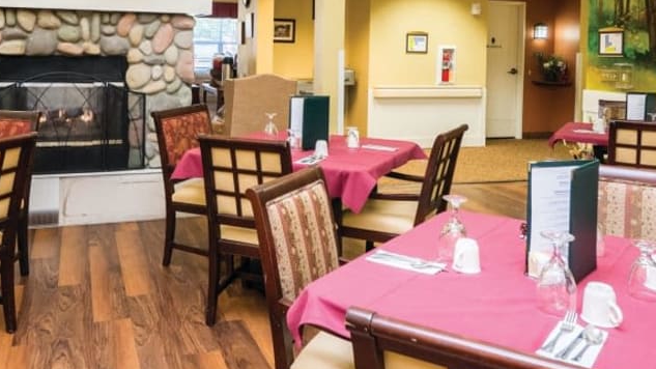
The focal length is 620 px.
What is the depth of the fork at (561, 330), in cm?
135.9
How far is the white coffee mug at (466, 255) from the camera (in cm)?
172.9
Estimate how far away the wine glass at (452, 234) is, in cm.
186.0
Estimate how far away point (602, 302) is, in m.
1.392
